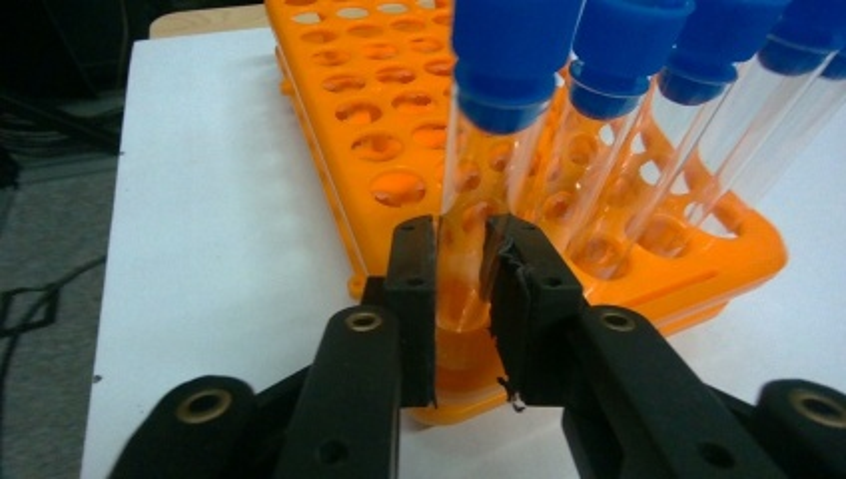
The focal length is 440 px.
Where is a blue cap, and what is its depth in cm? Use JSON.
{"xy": [511, 34], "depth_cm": 5.3}
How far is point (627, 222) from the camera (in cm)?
11.1
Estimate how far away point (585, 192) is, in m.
0.095
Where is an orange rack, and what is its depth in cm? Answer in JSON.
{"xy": [366, 58], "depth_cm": 19.4}
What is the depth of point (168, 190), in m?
0.203
